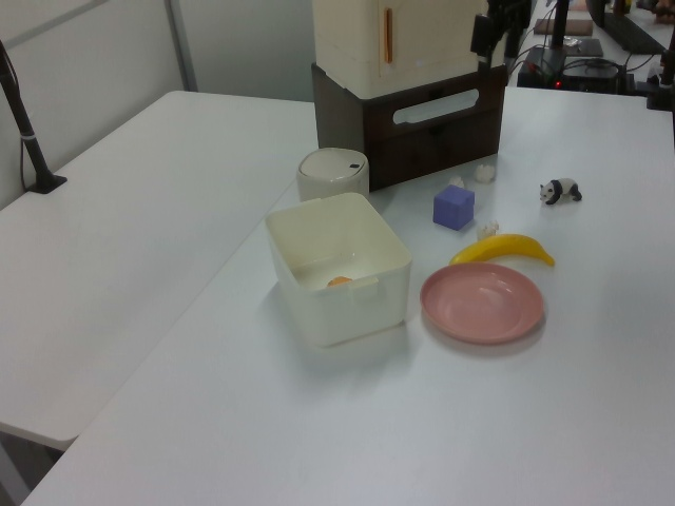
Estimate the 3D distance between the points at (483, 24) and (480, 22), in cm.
0.6
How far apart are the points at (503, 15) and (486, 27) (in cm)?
4.9
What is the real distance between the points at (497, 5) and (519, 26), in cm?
8.4
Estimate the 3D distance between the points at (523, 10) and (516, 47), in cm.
6.2
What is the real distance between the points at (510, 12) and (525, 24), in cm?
7.0
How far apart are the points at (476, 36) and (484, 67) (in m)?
0.059
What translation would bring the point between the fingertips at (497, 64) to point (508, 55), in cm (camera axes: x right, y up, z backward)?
2.6, 2.4, -2.4
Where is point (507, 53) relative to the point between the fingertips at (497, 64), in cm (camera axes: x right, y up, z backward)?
2.4, 2.7, -2.3
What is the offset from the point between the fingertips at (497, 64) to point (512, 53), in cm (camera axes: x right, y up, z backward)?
3.0, 2.5, -1.8
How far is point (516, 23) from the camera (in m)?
1.068
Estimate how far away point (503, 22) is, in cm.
103.3
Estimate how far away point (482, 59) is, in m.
1.060
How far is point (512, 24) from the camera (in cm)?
106.5
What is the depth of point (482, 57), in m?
1.054
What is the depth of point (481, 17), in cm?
100.7
